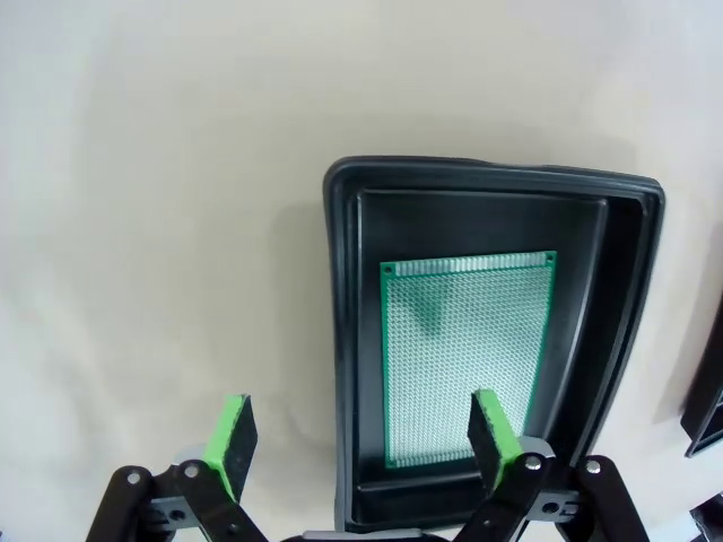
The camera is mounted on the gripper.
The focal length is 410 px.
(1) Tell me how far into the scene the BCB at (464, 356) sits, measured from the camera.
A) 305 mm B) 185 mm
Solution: B
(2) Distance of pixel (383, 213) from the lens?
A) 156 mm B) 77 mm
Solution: A
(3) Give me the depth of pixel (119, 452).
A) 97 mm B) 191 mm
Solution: B
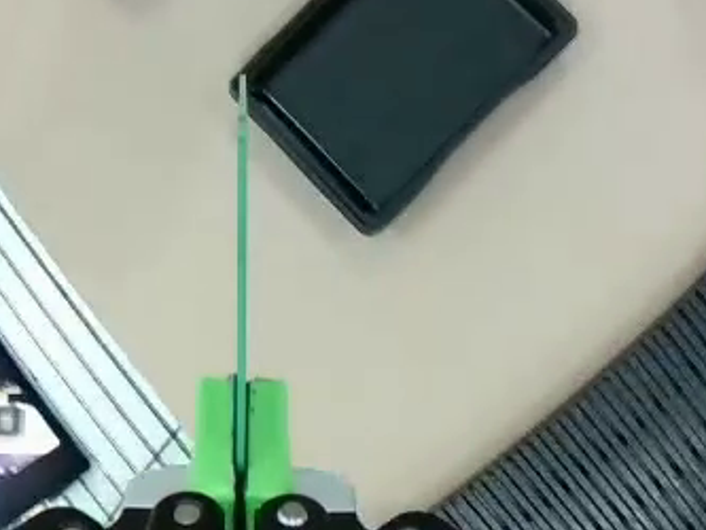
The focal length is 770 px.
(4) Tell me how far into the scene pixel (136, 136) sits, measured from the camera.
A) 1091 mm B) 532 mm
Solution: B
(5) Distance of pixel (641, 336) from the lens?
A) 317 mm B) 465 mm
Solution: B
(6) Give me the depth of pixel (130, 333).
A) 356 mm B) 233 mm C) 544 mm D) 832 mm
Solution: C
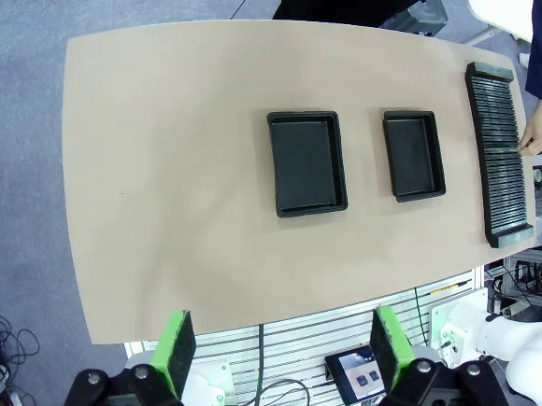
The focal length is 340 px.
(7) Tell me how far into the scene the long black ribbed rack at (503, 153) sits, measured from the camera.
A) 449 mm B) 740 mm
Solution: B
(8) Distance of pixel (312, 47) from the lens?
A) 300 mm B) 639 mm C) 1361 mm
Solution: B
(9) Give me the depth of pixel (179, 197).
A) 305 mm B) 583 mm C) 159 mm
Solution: B
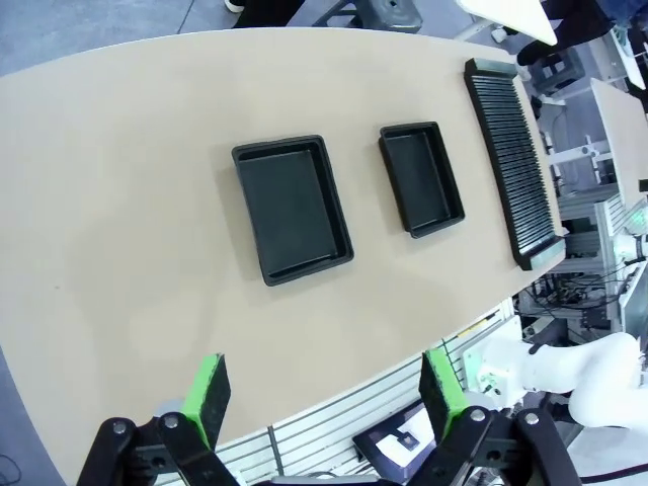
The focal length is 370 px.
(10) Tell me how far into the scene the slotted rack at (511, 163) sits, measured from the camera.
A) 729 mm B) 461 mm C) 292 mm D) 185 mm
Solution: A
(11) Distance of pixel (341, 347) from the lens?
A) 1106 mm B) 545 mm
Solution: B
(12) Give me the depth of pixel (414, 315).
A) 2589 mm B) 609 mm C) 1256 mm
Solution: B
